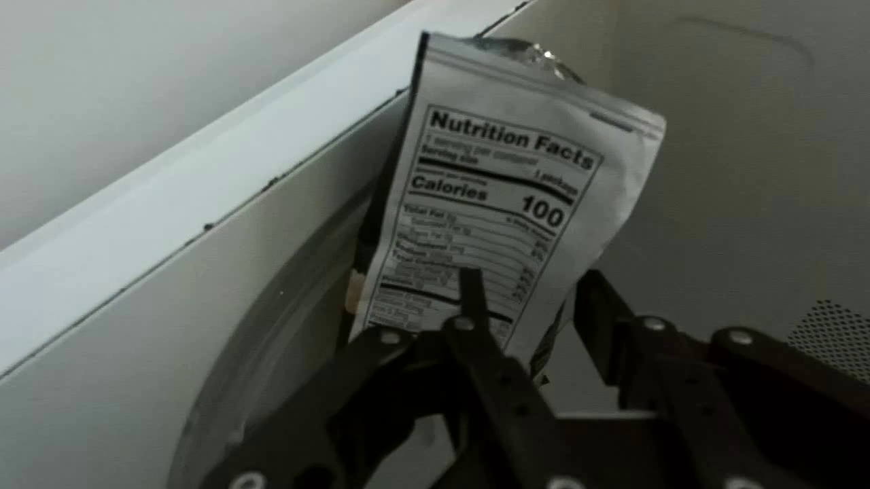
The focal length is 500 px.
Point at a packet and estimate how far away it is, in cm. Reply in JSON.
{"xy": [524, 155], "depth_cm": 14.4}
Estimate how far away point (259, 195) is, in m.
0.143
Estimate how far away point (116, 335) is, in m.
0.130
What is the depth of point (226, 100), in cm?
17.9
